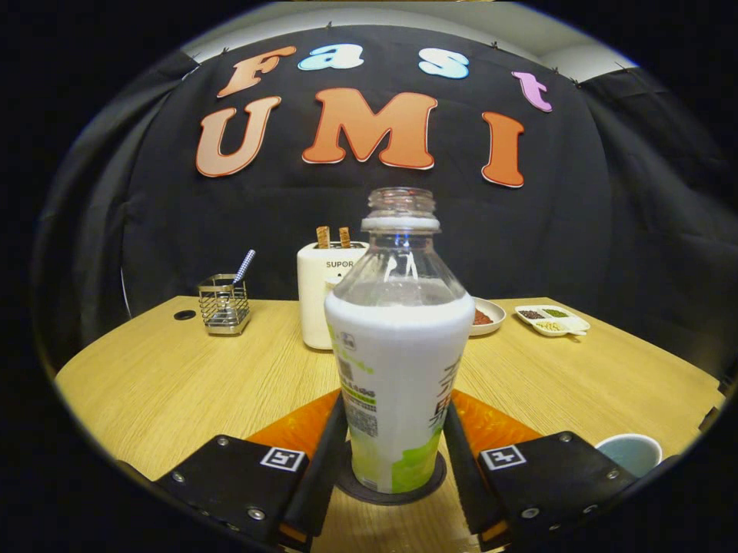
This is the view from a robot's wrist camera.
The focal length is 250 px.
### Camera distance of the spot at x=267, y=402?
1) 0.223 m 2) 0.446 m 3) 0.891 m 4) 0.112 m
1) 0.223 m

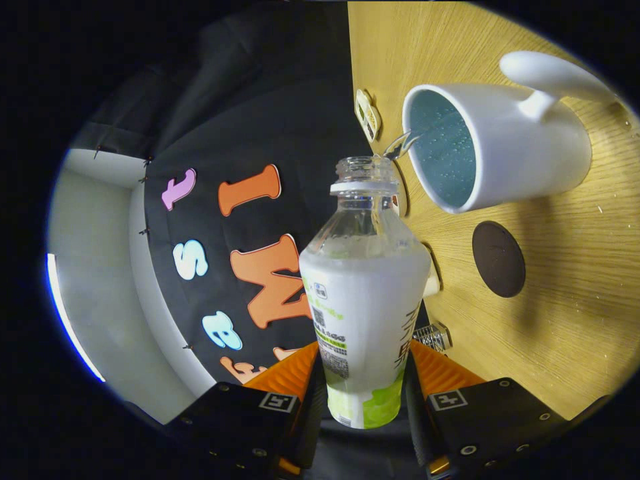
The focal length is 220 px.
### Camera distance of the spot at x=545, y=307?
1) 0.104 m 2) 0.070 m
1) 0.104 m

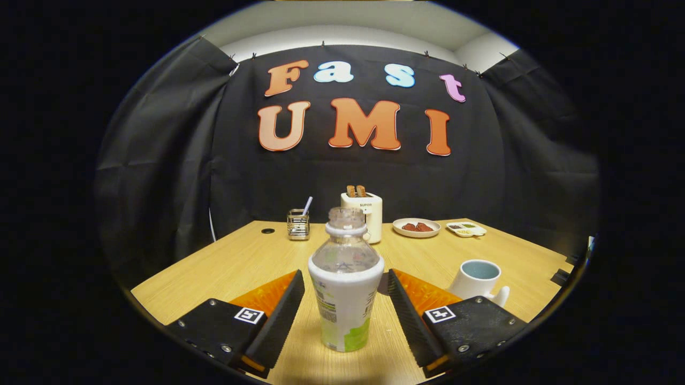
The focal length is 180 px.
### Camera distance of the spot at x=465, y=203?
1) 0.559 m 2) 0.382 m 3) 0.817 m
3) 0.817 m

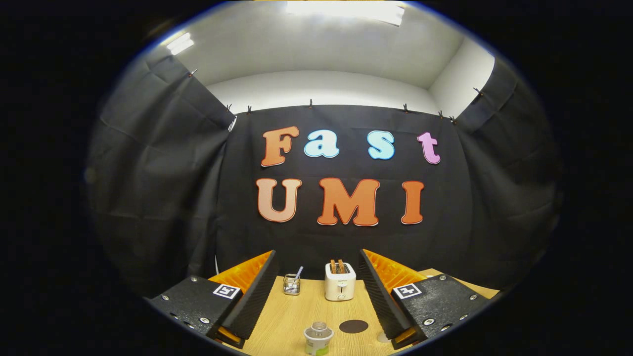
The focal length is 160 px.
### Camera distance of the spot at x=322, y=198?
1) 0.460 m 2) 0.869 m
2) 0.869 m

